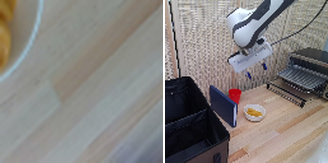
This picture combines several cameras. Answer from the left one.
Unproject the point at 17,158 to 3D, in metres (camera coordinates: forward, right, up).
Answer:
(0.380, -0.072, -0.065)

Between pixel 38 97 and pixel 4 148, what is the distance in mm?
56

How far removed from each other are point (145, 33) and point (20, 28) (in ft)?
0.54

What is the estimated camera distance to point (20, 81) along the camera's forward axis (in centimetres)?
34.0

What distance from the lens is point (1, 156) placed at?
37.0cm

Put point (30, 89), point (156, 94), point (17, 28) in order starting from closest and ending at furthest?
point (17, 28), point (30, 89), point (156, 94)

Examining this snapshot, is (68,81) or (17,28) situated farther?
(68,81)

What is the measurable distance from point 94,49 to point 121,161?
0.16 m

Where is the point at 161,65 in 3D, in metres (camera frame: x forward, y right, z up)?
(0.418, 0.103, 0.015)

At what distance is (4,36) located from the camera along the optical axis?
0.857ft

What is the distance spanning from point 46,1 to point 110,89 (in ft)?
0.41

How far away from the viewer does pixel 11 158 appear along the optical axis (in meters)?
0.38

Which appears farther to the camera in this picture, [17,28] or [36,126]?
[36,126]

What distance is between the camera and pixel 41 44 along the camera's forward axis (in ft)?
1.09

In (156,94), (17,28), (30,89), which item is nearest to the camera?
(17,28)

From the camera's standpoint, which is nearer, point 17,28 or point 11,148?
point 17,28

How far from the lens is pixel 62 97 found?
0.37 m

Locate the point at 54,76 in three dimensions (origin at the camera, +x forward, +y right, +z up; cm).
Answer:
(35.5, -2.8, 0.4)

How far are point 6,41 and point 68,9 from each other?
0.08 metres

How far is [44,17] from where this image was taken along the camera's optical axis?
1.054ft

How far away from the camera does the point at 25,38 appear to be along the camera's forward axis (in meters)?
0.27

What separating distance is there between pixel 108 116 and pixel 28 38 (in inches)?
6.87

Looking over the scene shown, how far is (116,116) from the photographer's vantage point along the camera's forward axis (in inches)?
16.61
